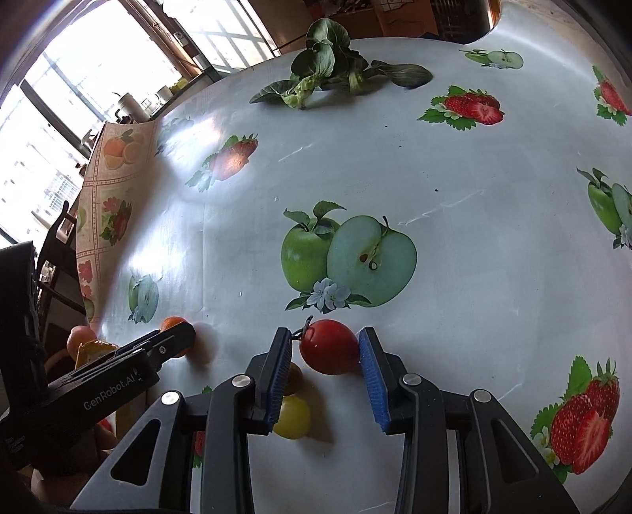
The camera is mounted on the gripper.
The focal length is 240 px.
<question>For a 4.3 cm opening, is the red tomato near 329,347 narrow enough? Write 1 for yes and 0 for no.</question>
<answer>1</answer>
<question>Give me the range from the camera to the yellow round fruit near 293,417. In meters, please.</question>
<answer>0.114 m</answer>
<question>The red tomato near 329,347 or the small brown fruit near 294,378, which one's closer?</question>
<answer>the red tomato</answer>
